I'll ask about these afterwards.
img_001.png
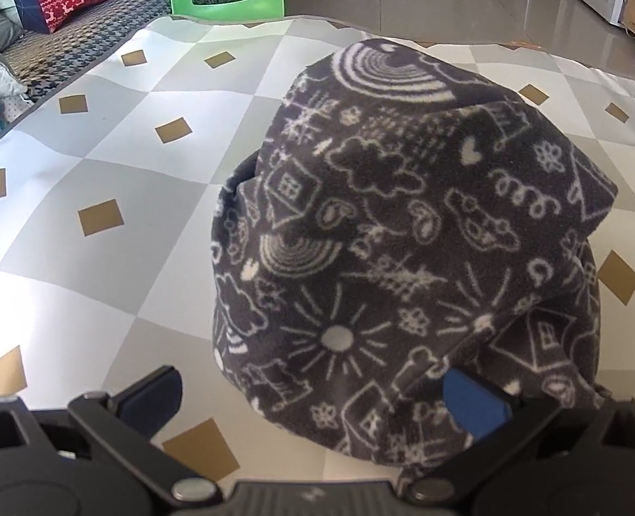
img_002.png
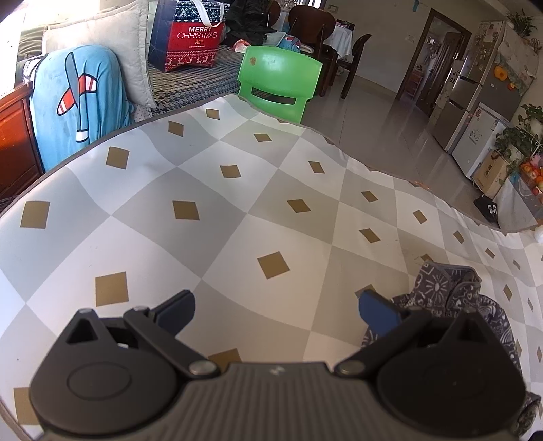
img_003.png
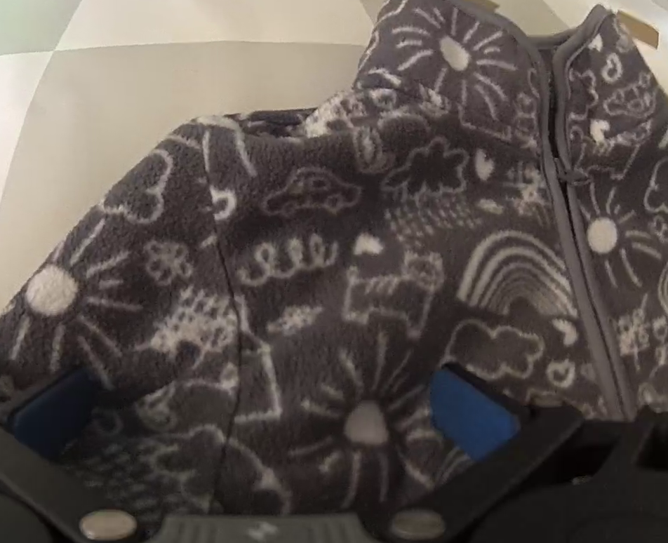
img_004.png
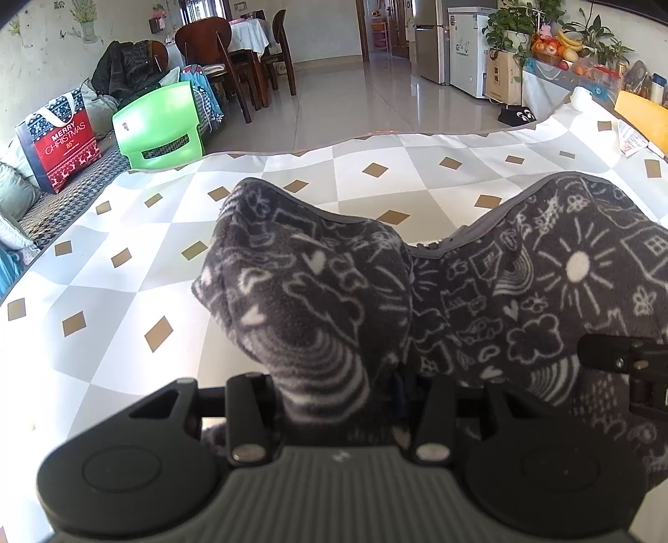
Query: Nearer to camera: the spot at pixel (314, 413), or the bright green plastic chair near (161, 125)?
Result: The spot at pixel (314, 413).
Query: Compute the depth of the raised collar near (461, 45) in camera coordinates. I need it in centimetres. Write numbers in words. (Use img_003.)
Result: Nineteen centimetres.
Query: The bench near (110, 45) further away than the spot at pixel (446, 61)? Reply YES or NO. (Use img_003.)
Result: YES.
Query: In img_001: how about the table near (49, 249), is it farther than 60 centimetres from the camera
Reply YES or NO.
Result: NO.
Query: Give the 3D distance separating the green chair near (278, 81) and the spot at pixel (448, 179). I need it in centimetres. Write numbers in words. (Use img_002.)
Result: One hundred seventy-eight centimetres.
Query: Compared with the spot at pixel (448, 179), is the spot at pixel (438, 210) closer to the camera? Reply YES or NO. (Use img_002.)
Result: YES.
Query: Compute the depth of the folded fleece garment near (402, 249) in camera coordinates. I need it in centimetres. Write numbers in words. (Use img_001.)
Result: Eighteen centimetres.
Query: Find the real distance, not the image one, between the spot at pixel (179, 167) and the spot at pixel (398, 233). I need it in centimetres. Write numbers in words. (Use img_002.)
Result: Fifty-four centimetres.
